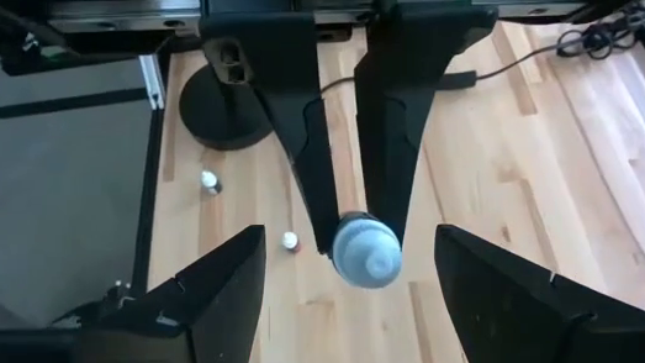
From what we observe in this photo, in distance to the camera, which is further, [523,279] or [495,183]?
[495,183]

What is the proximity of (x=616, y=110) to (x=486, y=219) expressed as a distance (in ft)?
0.826

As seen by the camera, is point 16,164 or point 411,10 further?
point 16,164

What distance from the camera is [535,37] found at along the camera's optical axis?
2.007ft

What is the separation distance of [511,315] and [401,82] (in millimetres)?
68

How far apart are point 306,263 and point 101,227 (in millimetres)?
1220

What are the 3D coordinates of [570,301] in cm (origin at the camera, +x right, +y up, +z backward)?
(4.2, -2.0, -6.7)

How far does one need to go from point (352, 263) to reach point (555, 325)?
6.2cm

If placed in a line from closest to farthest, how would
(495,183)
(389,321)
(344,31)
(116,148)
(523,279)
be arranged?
(523,279), (344,31), (389,321), (495,183), (116,148)

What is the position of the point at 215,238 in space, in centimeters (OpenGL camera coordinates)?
(-13.8, -7.4, -51.7)

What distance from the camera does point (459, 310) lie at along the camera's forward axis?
0.316ft

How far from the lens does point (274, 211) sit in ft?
1.728

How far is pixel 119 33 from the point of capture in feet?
0.413

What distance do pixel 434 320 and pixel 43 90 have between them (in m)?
1.967

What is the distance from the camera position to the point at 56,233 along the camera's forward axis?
56.79 inches

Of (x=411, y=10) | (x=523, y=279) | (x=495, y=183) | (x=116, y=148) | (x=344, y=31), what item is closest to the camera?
(x=523, y=279)

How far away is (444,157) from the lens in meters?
0.539

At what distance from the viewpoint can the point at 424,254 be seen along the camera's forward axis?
48.6 cm

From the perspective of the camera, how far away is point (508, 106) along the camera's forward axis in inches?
22.20

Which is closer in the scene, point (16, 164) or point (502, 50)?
point (502, 50)

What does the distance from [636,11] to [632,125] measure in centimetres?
18.8

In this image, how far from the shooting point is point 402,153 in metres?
0.120

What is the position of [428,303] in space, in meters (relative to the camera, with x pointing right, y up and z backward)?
(0.122, -0.139, -0.462)
